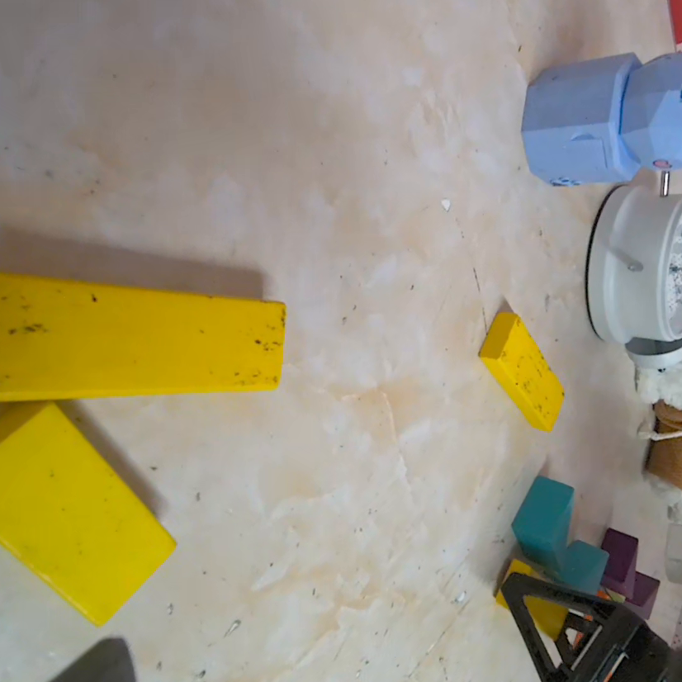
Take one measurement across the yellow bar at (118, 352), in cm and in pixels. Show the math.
Real span ≈ 2.8 cm
Edges: (116, 396), (122, 288)
Span in pixels = sqrt((122 - 116)^2 + (396 - 288)^2) = 108 px
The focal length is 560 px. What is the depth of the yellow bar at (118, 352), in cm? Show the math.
Depth = focal length * real span / span in pixels = 560 * 2.8 / 108 = 14.5 cm
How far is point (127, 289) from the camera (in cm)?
15.7
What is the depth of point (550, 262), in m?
0.369
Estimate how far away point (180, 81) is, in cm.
17.4
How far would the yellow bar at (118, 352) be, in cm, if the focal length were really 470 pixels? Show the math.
Depth = focal length * real span / span in pixels = 470 * 2.8 / 108 = 12.2 cm
